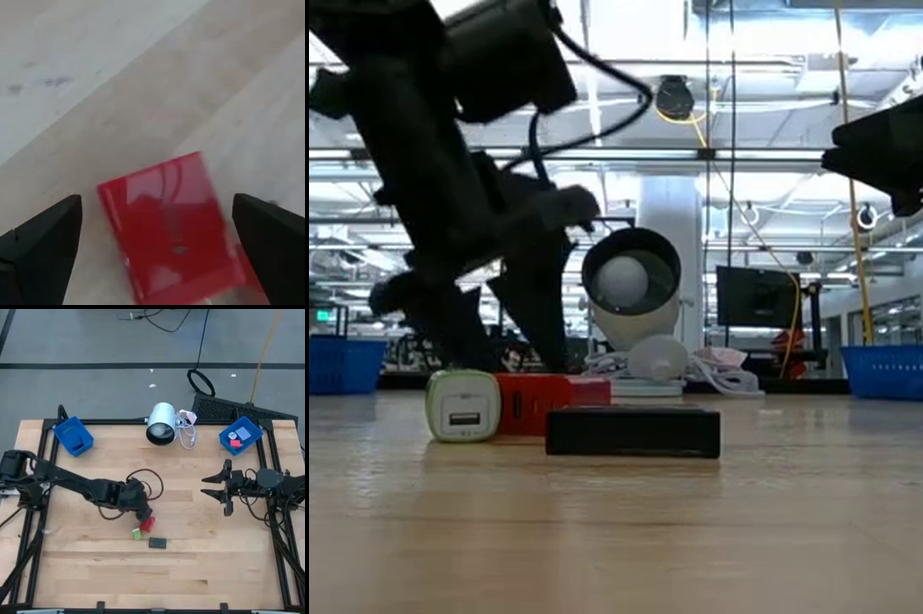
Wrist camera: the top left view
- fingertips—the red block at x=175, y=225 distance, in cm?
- Distance is 1.1 cm.
